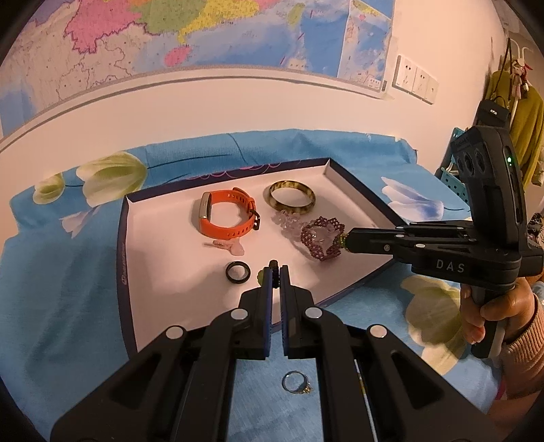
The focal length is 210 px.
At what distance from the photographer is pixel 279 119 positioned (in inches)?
13.16

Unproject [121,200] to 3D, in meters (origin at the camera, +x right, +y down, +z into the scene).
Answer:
(-0.202, -0.025, 0.224)

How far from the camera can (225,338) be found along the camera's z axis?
0.065 metres

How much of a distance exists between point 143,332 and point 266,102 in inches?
13.53

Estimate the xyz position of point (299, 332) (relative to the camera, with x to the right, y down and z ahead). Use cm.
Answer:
(1.0, 4.4, 7.2)

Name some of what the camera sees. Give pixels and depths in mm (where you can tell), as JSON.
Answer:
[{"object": "black ring", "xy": [238, 272]}, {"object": "orange watch band", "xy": [226, 216]}, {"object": "shallow box tray", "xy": [357, 190], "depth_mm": 281}, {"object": "dark red beaded bracelet", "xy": [321, 238]}, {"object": "pink clip", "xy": [231, 247], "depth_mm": 198}, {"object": "mottled bangle", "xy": [292, 201]}]

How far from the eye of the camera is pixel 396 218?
23.1cm

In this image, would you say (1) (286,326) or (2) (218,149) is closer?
(1) (286,326)

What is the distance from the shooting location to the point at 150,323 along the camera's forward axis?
0.131m

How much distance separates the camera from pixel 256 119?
31.7 cm

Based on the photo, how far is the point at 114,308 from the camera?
131 mm

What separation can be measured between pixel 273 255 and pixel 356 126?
1.210 ft

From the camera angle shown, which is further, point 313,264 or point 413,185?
point 413,185

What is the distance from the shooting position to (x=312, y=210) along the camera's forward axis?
26.0cm

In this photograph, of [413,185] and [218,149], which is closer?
[218,149]

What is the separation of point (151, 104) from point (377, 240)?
1.062ft

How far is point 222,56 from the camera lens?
0.738 feet

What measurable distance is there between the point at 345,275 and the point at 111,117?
36.7 cm
